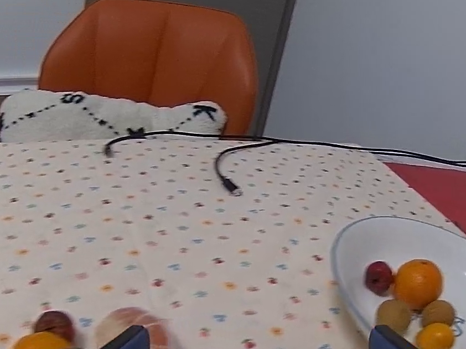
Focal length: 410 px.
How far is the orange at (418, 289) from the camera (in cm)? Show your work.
Actual span: about 3.9 cm
Opposite edges: (418, 259), (418, 310)
Span in the image = 310 - 259 = 51 px
Depth = focal length * actual span / span in the image = 410 * 3.9 / 51 = 31.4 cm
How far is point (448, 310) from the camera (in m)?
0.283
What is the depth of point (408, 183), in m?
0.581
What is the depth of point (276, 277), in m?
0.320
